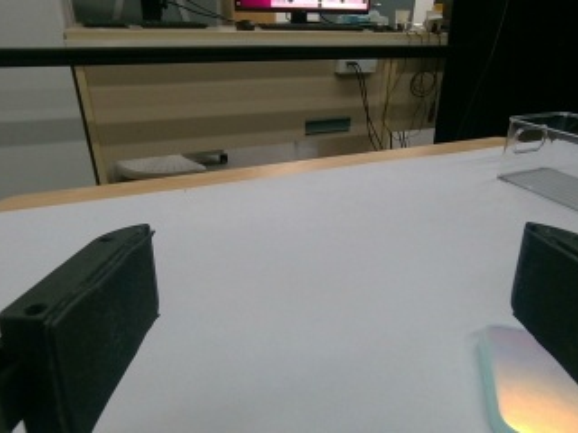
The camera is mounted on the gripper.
Operator: Depth estimate for the surface at <230, 192>, please. I need it in centimetres. Leave out the unit.
Robot: 42.5
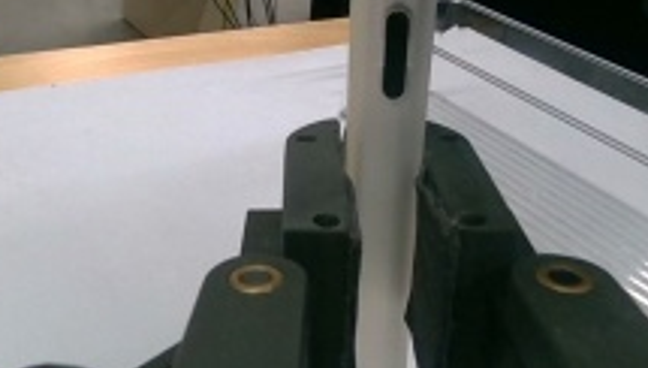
Operator: Depth estimate for the surface at <320, 288>, please. I need it in centimetres. Leave out the unit.
Robot: 8.2
